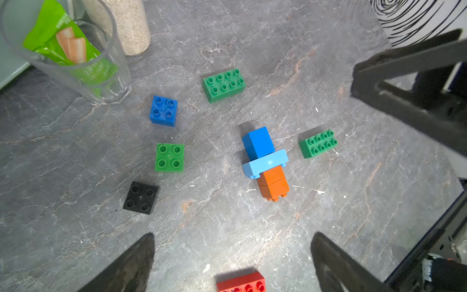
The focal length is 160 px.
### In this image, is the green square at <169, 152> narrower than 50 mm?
Yes

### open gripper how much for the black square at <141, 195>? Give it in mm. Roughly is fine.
32 mm

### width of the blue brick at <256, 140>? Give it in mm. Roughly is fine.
42 mm

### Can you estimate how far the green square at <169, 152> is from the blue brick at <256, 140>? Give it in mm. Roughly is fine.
123 mm

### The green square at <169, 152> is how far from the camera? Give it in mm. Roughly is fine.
199 mm

